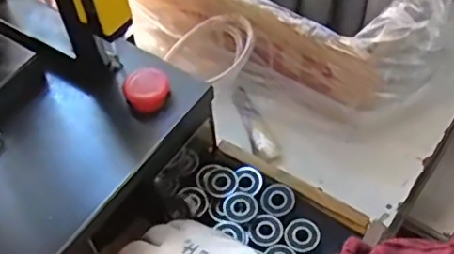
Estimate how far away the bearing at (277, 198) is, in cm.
53.8
